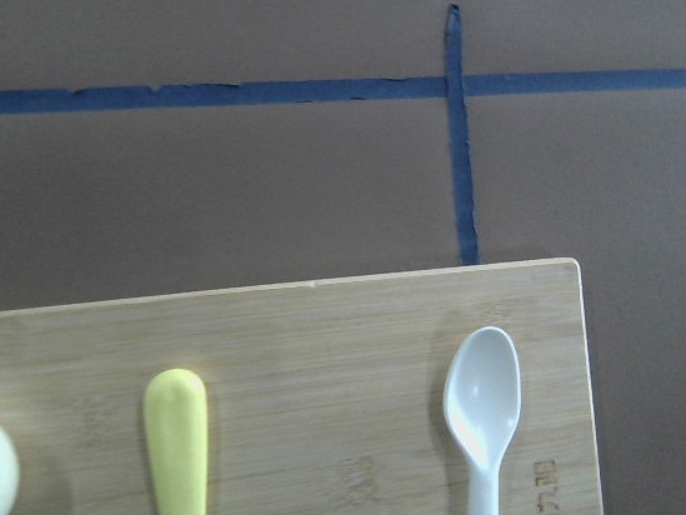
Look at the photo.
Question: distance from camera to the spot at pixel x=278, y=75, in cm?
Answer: 26 cm.

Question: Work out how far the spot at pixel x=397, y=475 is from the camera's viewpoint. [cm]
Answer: 24 cm.

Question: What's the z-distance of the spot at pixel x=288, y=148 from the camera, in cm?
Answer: 26 cm.

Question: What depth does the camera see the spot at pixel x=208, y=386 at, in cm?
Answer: 23 cm.

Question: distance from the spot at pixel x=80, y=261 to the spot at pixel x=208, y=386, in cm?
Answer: 7 cm.

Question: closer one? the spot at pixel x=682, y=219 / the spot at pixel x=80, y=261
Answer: The spot at pixel x=80, y=261.

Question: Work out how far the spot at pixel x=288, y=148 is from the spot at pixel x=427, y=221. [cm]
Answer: 7 cm.

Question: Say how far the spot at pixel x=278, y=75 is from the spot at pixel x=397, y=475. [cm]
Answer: 18 cm.

